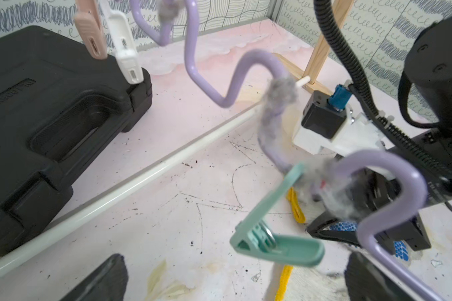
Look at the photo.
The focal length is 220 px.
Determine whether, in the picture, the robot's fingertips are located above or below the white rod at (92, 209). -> below
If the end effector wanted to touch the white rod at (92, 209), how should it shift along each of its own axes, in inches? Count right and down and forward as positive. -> (-6, 3, 4)
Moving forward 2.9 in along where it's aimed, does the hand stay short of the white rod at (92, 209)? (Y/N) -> Y
